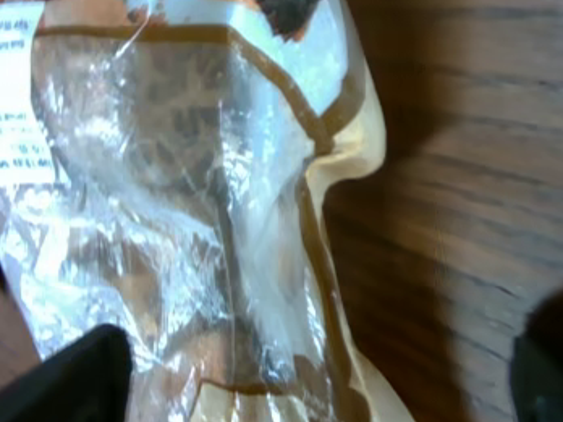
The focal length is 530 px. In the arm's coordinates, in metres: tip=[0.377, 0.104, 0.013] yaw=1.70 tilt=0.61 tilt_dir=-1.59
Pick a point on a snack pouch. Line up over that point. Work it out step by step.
Snack pouch: at (126, 23)
Where the gripper would land: (336, 342)
Error right in the image ~ -0.042 m
Error up in the image ~ 0.057 m
Image right, in the arm's axes = (cos(yaw), sin(yaw)) = (cos(1.70), sin(1.70)) = (-0.129, 0.992)
Image up, in the arm's axes = (-sin(yaw), cos(yaw)) = (-0.992, -0.129)
Move = error right * image right + error up * image up = -0.042 * (-0.129, 0.992) + 0.057 * (-0.992, -0.129) = (-0.051, -0.049) m
Target = tip + move = (0.377, 0.104) + (-0.051, -0.049) = (0.326, 0.055) m
Distance to move = sqrt((-0.051)**2 + (-0.049)**2) = 0.071 m
Lined up to begin with (within 0.02 m)? 0.071 >= 0.02, so no
